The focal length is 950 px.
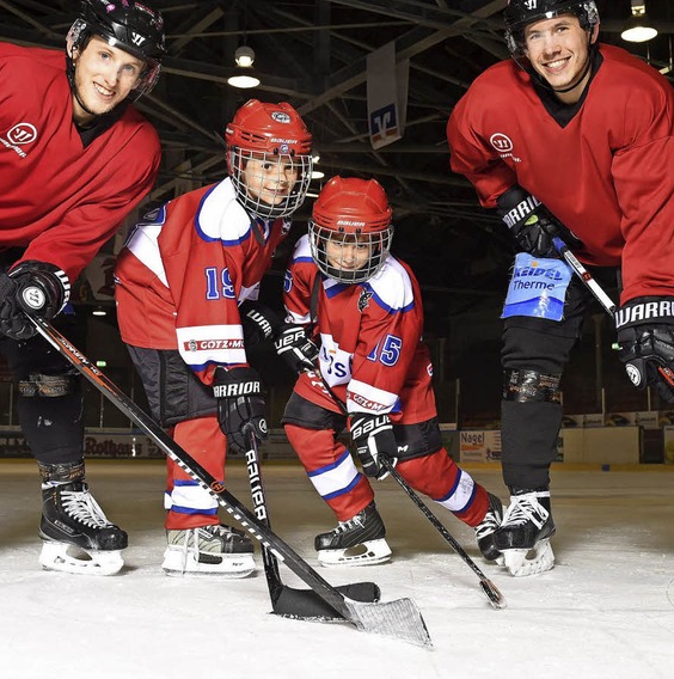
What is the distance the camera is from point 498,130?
2.11m

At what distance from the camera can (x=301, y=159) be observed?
2182mm

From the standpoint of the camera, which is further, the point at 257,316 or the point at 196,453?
the point at 257,316

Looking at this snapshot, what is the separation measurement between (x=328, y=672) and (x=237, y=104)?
24.0ft

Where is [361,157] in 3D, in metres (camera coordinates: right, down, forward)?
(0.25, -1.89, 9.84)

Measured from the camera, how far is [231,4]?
258 inches

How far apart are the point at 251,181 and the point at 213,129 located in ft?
22.7

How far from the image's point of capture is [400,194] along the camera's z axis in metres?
11.1

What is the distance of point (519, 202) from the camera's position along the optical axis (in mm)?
2237

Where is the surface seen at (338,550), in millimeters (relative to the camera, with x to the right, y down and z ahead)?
(4, 494, 2228)

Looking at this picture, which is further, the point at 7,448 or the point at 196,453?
the point at 7,448

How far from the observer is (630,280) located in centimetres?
192

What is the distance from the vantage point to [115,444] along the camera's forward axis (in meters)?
13.7

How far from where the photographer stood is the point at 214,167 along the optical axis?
9.97 m

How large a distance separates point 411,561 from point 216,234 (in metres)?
0.88

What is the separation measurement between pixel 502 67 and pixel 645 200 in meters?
0.47

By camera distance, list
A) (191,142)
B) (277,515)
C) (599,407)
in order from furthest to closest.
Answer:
(599,407) → (191,142) → (277,515)

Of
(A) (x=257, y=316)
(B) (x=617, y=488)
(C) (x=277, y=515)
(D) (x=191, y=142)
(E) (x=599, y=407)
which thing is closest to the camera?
(A) (x=257, y=316)

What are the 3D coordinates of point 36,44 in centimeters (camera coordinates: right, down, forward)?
(-210, -206, 659)

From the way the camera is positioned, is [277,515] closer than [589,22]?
No

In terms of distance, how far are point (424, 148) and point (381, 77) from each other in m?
2.42

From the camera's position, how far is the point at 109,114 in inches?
79.3

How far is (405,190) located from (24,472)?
543 cm
